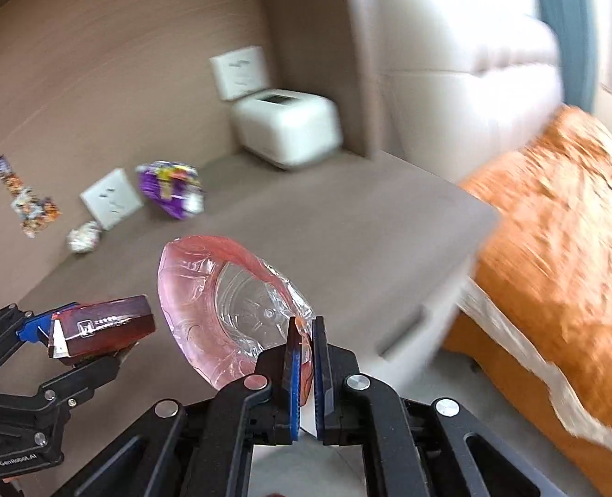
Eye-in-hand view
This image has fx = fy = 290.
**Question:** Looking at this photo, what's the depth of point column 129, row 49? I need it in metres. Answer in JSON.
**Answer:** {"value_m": 0.294}

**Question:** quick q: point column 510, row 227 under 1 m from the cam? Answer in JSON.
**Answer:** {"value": true}

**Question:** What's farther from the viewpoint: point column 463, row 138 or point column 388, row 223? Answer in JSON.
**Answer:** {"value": "point column 463, row 138"}

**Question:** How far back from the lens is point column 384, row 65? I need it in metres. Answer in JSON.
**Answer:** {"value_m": 0.468}

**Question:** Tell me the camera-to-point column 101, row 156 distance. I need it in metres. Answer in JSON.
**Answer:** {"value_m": 0.363}

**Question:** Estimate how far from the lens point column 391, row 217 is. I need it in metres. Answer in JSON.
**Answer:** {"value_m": 0.310}

